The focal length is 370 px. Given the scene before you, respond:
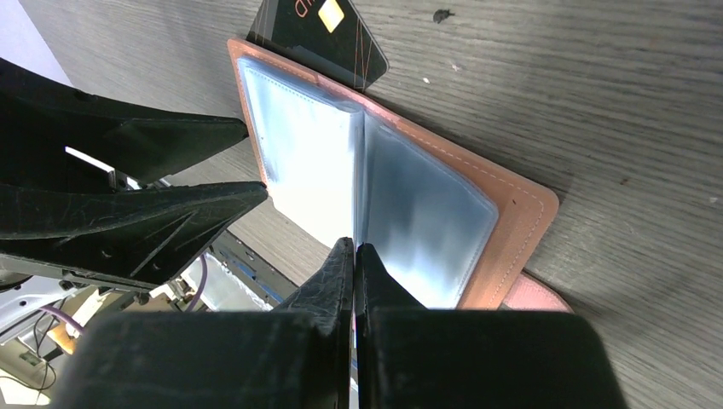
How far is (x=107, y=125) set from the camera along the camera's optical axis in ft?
0.60

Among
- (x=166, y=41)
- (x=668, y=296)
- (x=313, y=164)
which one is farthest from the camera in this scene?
(x=166, y=41)

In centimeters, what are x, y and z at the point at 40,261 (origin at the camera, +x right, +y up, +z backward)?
(-13.1, -2.2, -14.8)

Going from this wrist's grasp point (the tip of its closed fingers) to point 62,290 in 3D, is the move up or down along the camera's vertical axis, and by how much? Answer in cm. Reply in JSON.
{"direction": "down", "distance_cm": 7.7}

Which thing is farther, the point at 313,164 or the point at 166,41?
the point at 166,41

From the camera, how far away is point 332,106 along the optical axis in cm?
14.3

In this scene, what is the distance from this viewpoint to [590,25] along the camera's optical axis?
81 mm

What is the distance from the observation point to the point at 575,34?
84mm

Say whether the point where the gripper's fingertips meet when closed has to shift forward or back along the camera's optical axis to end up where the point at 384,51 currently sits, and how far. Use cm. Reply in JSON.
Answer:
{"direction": "back", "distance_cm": 2.6}

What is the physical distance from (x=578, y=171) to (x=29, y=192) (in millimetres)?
192

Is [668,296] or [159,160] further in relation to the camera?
[159,160]

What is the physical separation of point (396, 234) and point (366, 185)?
0.086 feet

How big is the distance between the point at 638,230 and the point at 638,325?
37 mm

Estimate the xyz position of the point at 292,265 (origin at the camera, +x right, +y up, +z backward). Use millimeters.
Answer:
(-61, -51, -317)

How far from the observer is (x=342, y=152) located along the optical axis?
0.16m

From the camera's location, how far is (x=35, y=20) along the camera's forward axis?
0.47 meters

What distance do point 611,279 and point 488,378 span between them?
10.5 cm

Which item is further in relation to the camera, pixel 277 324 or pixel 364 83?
pixel 364 83

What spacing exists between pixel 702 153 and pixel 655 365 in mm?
78

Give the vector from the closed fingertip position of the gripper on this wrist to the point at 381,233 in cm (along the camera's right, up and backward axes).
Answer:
(1.2, 0.4, -2.5)

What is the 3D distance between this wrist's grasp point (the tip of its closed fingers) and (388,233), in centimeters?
2.6

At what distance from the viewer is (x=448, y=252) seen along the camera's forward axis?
0.484 feet

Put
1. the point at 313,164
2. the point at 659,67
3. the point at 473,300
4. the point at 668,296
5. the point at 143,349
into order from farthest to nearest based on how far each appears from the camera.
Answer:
the point at 313,164 > the point at 473,300 > the point at 668,296 > the point at 659,67 > the point at 143,349

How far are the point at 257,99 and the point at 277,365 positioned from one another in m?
0.17

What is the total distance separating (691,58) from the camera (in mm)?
73

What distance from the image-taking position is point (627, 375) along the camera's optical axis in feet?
0.42

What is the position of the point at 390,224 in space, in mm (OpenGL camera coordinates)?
(12, -8, -166)
